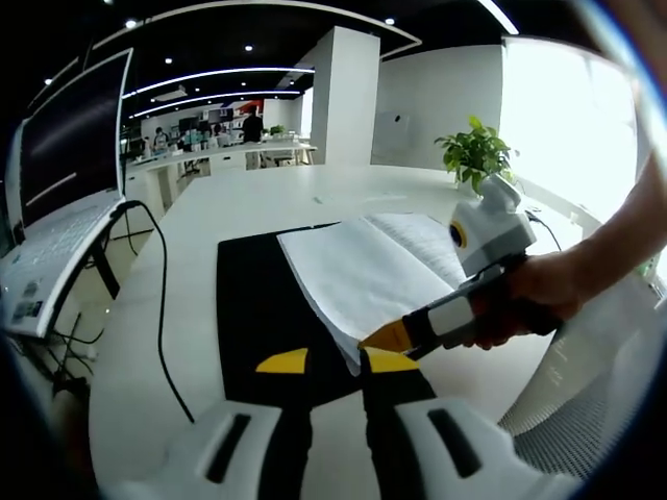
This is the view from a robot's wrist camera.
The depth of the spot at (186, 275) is 27.9 centimeters.
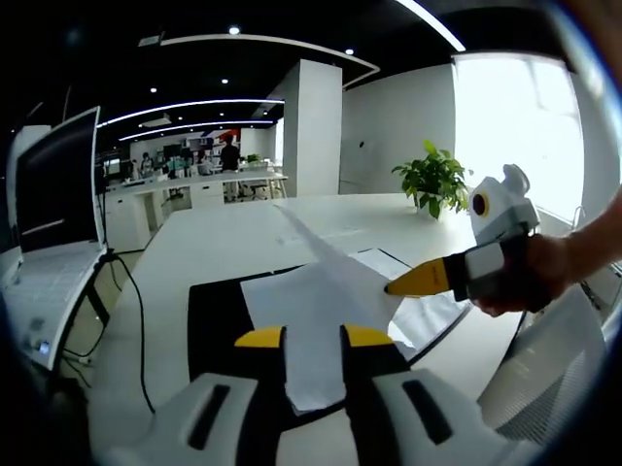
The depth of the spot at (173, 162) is 430.7 centimeters.
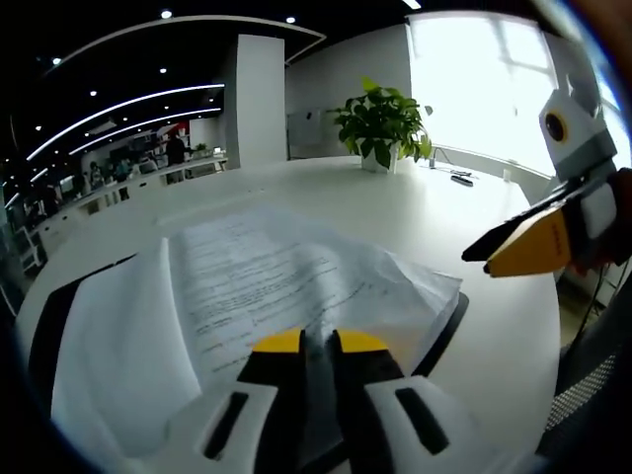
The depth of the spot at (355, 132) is 66.9 centimeters.
